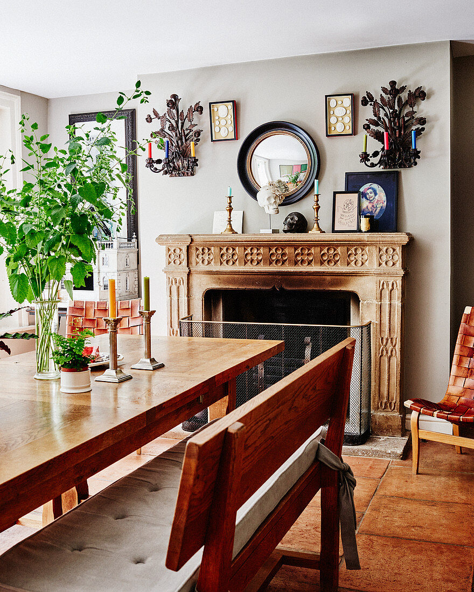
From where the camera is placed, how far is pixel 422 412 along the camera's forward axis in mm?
3139

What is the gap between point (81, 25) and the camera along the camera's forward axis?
341cm

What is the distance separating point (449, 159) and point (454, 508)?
2.18 meters

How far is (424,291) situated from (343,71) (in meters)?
1.60

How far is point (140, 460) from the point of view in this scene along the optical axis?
3.38m

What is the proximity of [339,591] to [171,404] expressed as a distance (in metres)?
1.02

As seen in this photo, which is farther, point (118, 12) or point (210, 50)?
point (210, 50)

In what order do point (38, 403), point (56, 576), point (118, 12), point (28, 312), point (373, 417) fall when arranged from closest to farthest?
point (56, 576) < point (38, 403) < point (118, 12) < point (373, 417) < point (28, 312)

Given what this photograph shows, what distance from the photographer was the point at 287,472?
160 centimetres

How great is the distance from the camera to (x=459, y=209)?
414 centimetres

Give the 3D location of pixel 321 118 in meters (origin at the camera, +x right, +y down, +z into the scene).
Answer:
(0.59, -1.25, 4.02)

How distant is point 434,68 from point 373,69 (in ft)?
1.30

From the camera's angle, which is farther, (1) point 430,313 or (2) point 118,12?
(1) point 430,313

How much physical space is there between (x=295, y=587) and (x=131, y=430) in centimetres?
106

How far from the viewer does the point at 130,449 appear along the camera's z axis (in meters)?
1.53

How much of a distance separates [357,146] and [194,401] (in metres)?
2.66

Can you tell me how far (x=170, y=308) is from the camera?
427 centimetres

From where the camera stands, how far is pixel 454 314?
414cm

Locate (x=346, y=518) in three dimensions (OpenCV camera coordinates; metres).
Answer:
(0.35, 0.71, 1.82)

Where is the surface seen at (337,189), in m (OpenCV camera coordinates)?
(0.71, -0.75, 4.01)

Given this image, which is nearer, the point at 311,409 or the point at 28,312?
the point at 311,409

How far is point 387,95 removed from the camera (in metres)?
3.82

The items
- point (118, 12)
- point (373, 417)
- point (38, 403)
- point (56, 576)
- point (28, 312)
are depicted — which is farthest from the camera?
point (28, 312)
